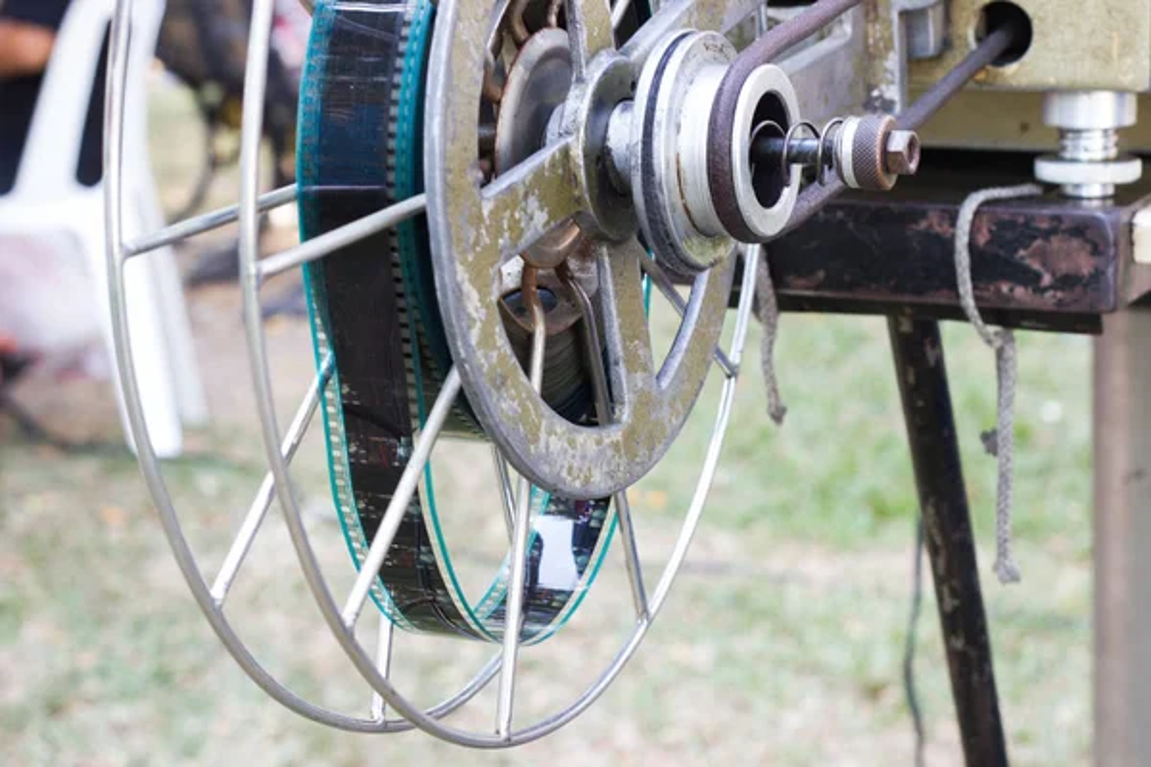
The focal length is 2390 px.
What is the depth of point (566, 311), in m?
0.727
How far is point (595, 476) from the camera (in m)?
0.706
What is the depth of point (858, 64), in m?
0.820
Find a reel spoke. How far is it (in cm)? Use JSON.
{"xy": [522, 530], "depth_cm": 72.7}
